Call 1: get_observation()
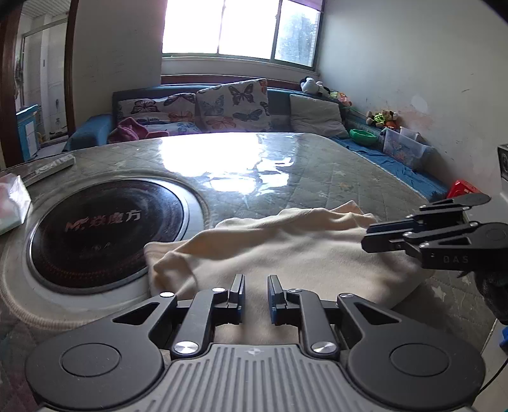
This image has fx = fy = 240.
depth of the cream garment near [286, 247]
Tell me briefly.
Looks like 23.5 cm.
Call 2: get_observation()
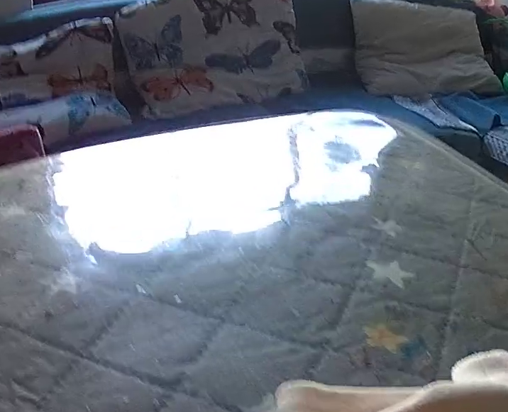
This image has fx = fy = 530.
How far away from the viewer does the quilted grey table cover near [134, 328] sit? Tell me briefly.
Approximately 26.6 cm.
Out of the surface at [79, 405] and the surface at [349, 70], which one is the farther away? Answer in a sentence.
The surface at [349, 70] is further.
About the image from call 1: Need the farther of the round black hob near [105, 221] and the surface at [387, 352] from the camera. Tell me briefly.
Farther: the round black hob near [105, 221]
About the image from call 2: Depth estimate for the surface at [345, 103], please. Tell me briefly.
Close to 176.8 cm.
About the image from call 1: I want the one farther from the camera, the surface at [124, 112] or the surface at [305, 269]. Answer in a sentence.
That would be the surface at [124, 112].
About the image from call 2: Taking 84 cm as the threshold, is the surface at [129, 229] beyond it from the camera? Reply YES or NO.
NO
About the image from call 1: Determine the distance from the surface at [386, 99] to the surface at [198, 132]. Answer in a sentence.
They're about 194.6 cm apart.
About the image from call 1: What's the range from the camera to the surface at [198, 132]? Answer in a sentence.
I'd say 158.9 cm.
